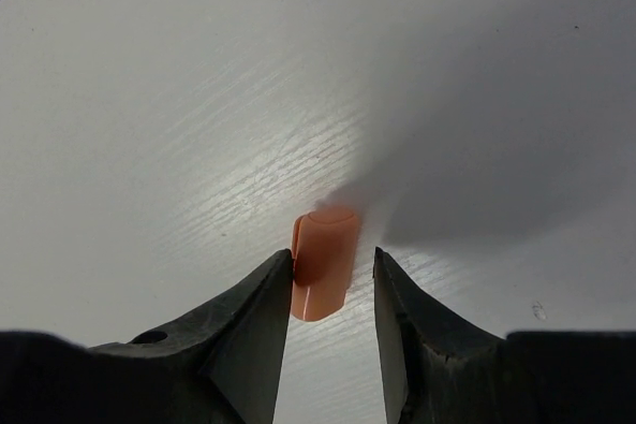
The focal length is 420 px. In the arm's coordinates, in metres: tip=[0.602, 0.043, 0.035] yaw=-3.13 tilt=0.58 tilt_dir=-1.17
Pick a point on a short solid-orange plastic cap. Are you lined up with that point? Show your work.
Short solid-orange plastic cap: at (324, 233)
Where the gripper would land: (331, 261)
Error right in the picture ≈ -0.001 m
Error up in the picture ≈ 0.013 m
Picture right, in the arm's axes = (cos(yaw), sin(yaw)) = (cos(-3.13), sin(-3.13)) = (-1.000, -0.012)
Picture up, in the arm's axes = (-sin(yaw), cos(yaw)) = (0.012, -1.000)
Move = error right · picture right + error up · picture up = -0.001 · (-1.000, -0.012) + 0.013 · (0.012, -1.000) = (0.001, -0.013) m
New position = tip + move = (0.602, 0.043) + (0.001, -0.013) = (0.603, 0.030) m
Length of the move = √(0.001² + (-0.013)²) = 0.013 m
Lined up (within 0.02 m)? 0.013 < 0.02, so yes
